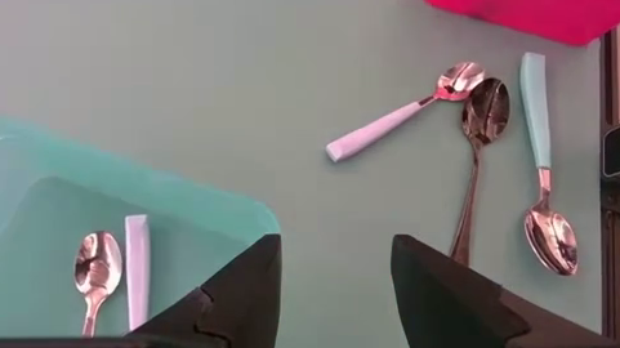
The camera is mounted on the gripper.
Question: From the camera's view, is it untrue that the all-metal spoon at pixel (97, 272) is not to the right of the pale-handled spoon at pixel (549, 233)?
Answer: no

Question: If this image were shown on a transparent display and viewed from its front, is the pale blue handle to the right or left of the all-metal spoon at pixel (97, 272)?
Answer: right

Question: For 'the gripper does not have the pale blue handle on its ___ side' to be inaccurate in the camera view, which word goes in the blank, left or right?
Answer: right

